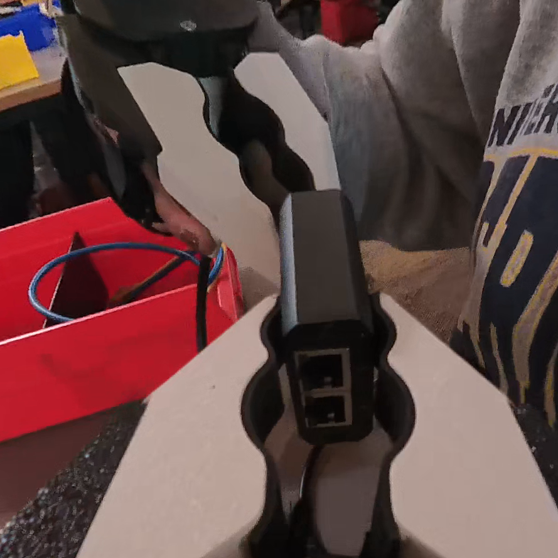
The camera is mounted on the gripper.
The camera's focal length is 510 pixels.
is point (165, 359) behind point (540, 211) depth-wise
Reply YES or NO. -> YES
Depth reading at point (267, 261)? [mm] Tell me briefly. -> 171 mm or so.
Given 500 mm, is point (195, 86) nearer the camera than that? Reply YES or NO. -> YES
